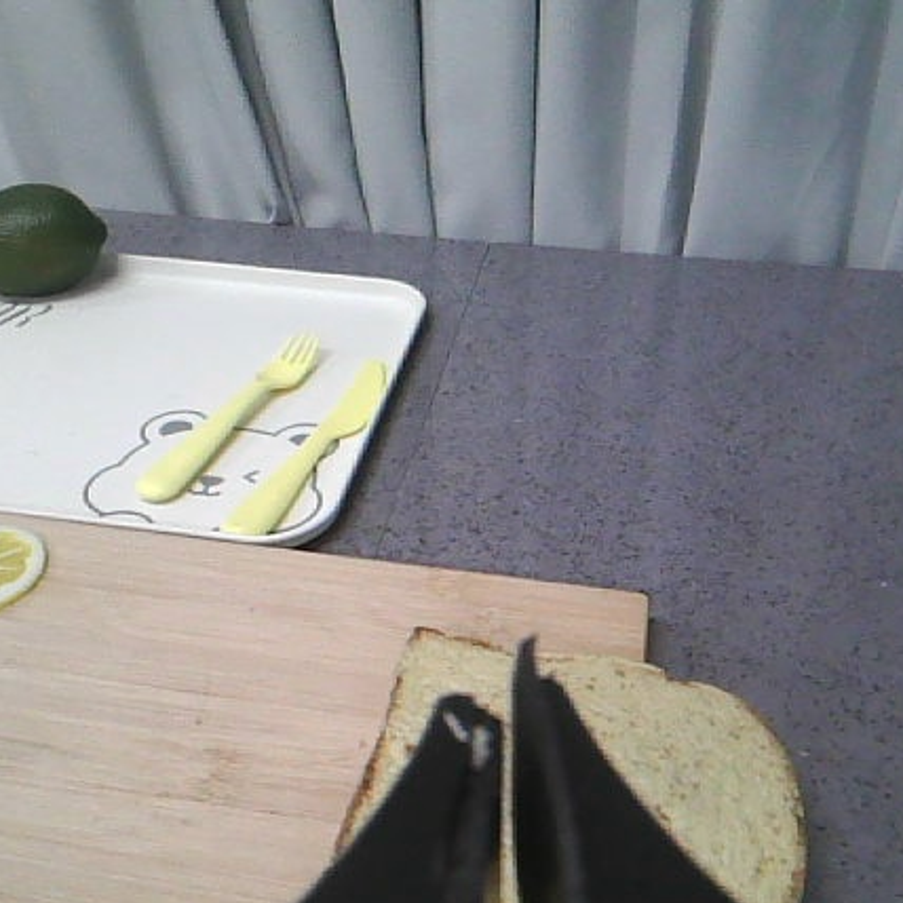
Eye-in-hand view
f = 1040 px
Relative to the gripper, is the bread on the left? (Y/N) N.
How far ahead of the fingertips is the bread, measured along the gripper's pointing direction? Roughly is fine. ~20 centimetres.
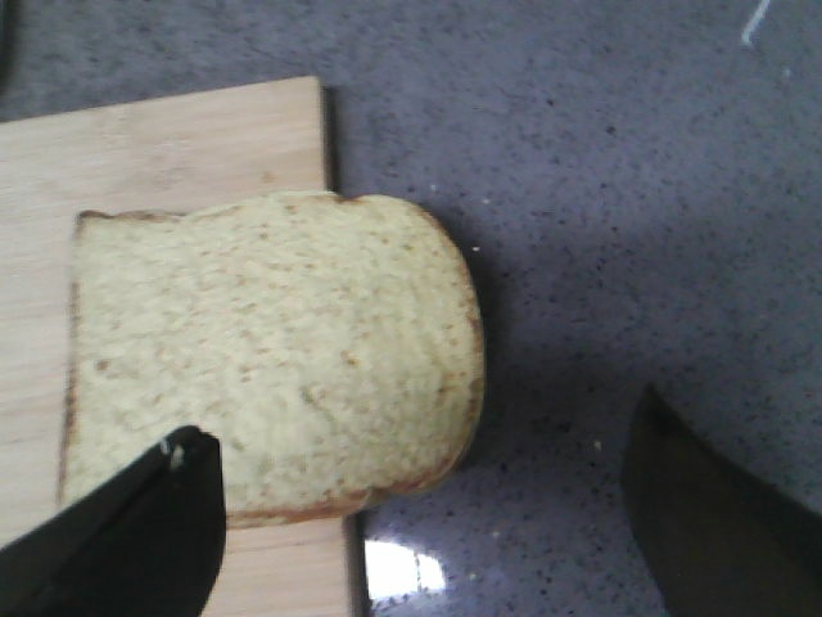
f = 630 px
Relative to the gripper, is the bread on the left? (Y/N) Y.
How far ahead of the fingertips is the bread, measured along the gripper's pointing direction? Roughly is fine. ~11 centimetres.
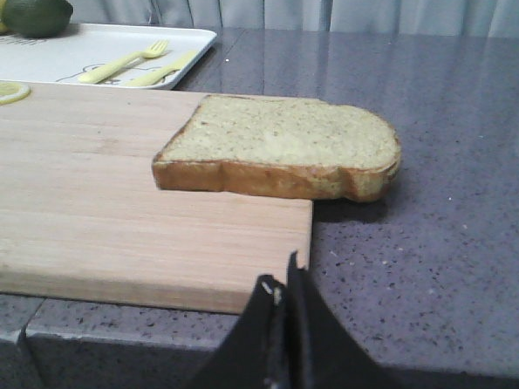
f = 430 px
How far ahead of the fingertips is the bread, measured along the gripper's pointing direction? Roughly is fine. ~16 centimetres.
